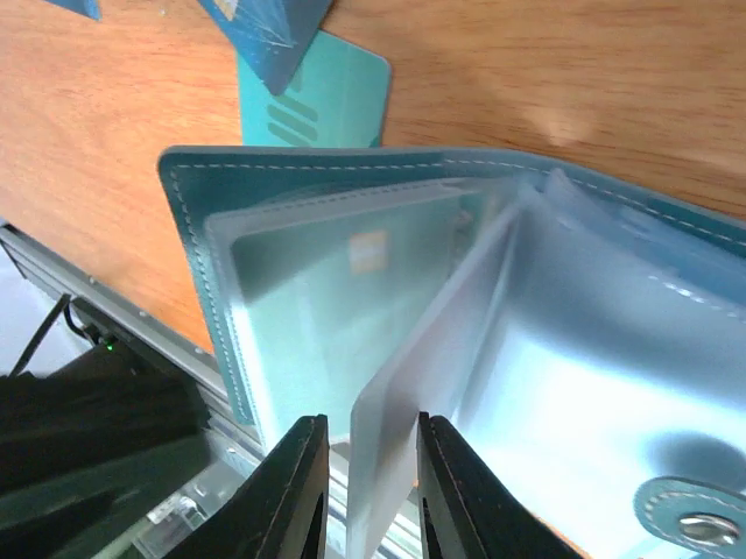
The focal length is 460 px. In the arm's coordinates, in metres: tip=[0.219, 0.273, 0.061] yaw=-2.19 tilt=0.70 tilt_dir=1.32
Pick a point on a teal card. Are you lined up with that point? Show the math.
Teal card: pixel (332, 104)
Spot straight below the gripper: (490, 303)
Gap right in the picture: about -0.053 m
Gap up in the picture: about 0.045 m
Picture right, in the arm's axes = (cos(yaw), sin(yaw)) = (cos(-2.19), sin(-2.19)) = (-0.580, -0.814)
Picture up, in the arm's axes = (-sin(yaw), cos(yaw)) = (0.814, -0.580)
Move = gap right * picture right + gap up * picture up = -0.053 * (-0.580, -0.814) + 0.045 * (0.814, -0.580) = (0.067, 0.017) m
Target = tip + move = (0.219, 0.273) + (0.067, 0.017) = (0.286, 0.290) m
Distance to move = sqrt(0.067^2 + 0.017^2) = 0.069 m
Lined up (within 0.02 m)? 0.069 >= 0.02, so no
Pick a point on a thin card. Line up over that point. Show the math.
Thin card: pixel (271, 32)
Spot straight below the gripper: (490, 303)
Gap right in the picture: about -0.072 m
Gap up in the picture: about 0.061 m
Picture right, in the arm's axes = (cos(yaw), sin(yaw)) = (cos(-2.19), sin(-2.19)) = (-0.580, -0.814)
Picture up, in the arm's axes = (-sin(yaw), cos(yaw)) = (0.814, -0.580)
Move = gap right * picture right + gap up * picture up = -0.072 * (-0.580, -0.814) + 0.061 * (0.814, -0.580) = (0.091, 0.023) m
Target = tip + move = (0.219, 0.273) + (0.091, 0.023) = (0.310, 0.296) m
Distance to move = sqrt(0.091^2 + 0.023^2) = 0.094 m
Lined up before the move (within 0.02 m)? 0.094 >= 0.02, so no
